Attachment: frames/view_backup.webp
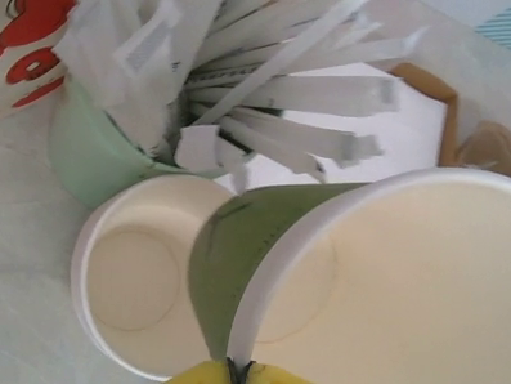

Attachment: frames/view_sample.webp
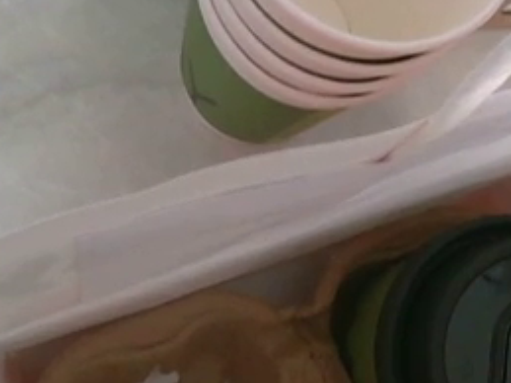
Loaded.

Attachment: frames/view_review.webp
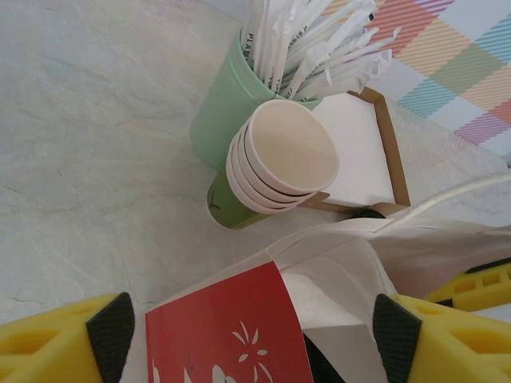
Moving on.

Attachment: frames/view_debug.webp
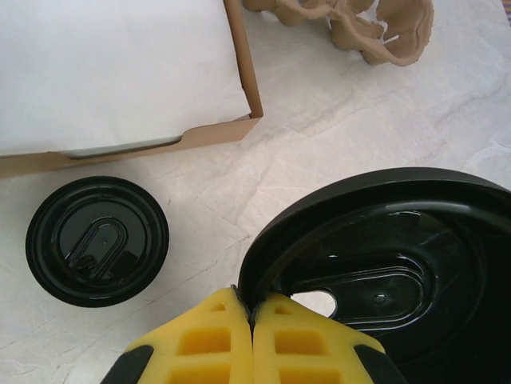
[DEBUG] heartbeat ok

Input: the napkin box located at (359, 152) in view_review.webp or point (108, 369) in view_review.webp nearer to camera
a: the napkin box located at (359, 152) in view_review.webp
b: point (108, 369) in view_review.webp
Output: b: point (108, 369) in view_review.webp
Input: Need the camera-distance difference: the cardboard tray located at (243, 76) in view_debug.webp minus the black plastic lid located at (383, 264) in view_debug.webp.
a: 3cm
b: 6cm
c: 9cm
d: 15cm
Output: d: 15cm
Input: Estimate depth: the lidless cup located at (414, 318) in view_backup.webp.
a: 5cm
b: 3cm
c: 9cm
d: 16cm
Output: d: 16cm
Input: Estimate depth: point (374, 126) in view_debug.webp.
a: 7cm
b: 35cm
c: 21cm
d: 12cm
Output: b: 35cm
